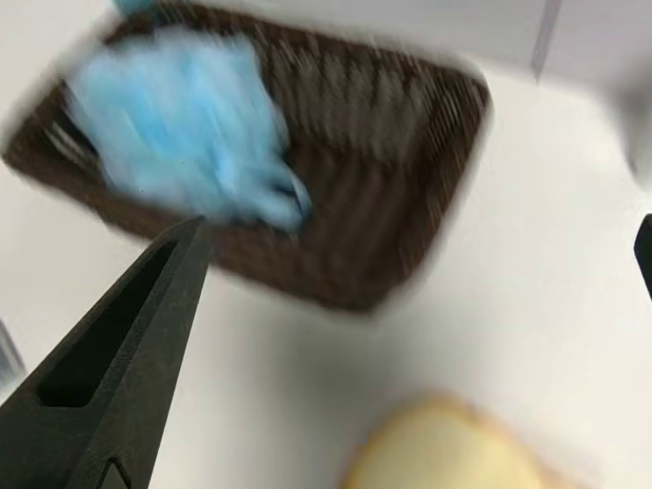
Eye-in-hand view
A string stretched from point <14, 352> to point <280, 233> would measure 21.1 cm.
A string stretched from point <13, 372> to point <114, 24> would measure 27.9 cm.
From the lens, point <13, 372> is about 42.2 cm away.
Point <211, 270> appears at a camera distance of 45.7 cm.
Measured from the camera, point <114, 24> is 47.7 cm away.
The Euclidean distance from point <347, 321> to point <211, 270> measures 11.6 cm.
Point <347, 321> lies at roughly 42.2 cm from the camera.
